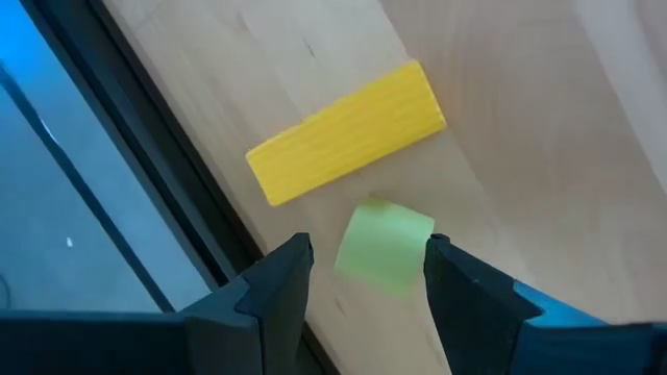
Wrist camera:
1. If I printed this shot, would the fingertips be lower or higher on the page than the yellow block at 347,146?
lower
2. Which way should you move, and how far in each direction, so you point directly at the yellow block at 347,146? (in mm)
left: 6 millimeters, up: 29 millimeters
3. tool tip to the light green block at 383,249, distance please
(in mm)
~24 millimeters
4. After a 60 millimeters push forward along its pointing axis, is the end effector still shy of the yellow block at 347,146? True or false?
false
